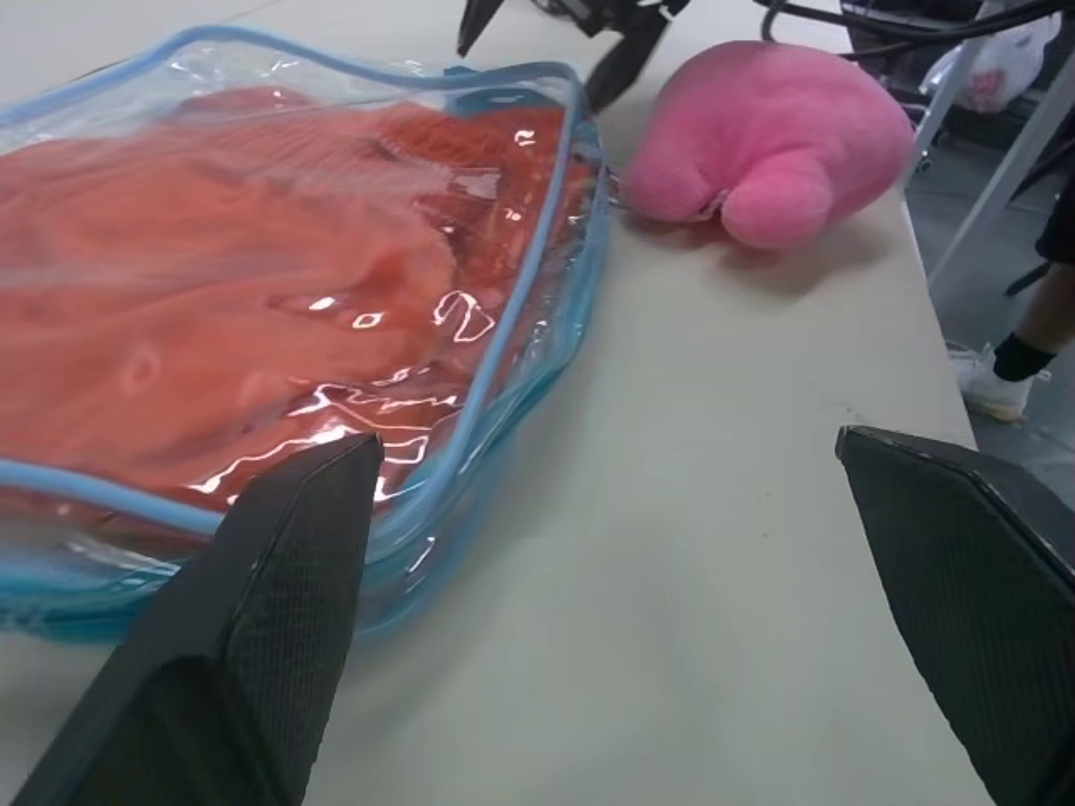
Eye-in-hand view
For a two-finger grasp, how wide is the pink plush?
a: 185 millimetres
b: 53 millimetres
c: 99 millimetres
c
